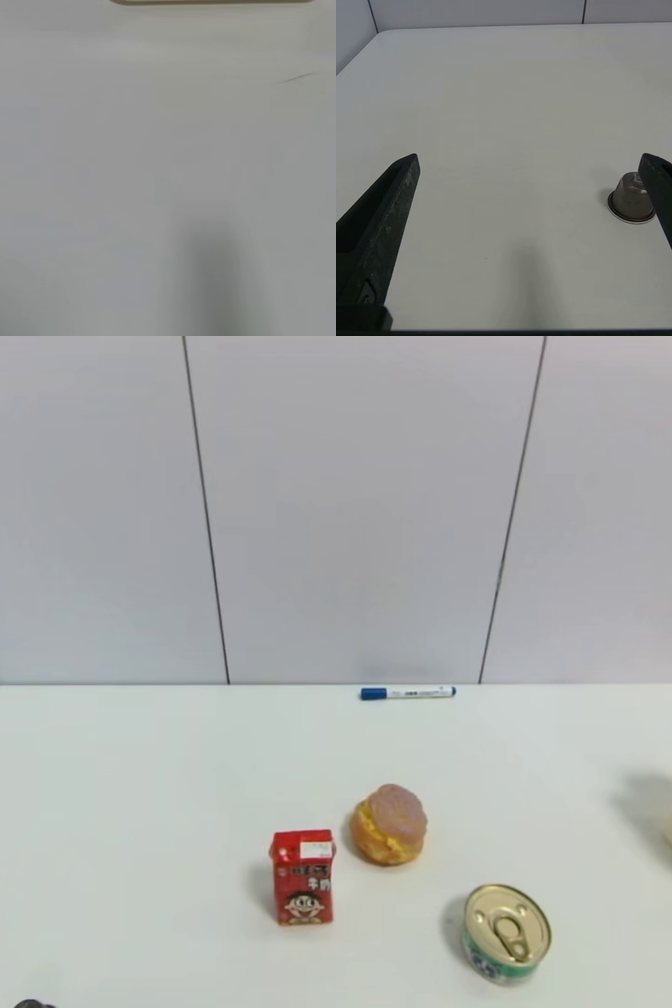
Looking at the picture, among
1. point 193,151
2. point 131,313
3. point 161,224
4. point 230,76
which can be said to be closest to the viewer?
point 131,313

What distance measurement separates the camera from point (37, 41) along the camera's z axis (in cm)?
25.3

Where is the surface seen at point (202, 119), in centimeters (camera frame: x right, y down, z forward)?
(1.3, -2.0, 23.9)

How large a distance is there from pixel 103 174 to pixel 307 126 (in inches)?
3.47

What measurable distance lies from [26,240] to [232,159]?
0.09m

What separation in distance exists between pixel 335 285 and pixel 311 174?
0.05 m

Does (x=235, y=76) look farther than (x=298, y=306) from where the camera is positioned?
Yes

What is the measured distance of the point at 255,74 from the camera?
0.850 feet

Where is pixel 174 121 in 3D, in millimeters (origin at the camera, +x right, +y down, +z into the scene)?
(2, -19, 236)

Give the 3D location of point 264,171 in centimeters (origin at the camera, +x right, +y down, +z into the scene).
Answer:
(3.6, 0.1, 22.8)

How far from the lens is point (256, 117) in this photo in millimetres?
244

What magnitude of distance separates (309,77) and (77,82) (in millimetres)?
103

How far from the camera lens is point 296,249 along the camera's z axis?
0.21 meters

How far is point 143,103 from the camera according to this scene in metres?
0.24

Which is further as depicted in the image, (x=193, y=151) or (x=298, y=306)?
(x=193, y=151)

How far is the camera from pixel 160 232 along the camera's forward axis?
20.6 cm

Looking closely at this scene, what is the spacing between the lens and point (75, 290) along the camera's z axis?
0.19 meters

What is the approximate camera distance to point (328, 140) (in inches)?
9.55

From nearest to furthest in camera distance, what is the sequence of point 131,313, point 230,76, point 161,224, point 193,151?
point 131,313
point 161,224
point 193,151
point 230,76

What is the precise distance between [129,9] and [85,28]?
0.03 m

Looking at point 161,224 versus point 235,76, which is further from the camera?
point 235,76

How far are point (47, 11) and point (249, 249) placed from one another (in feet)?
0.47

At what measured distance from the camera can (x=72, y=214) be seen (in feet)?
0.67
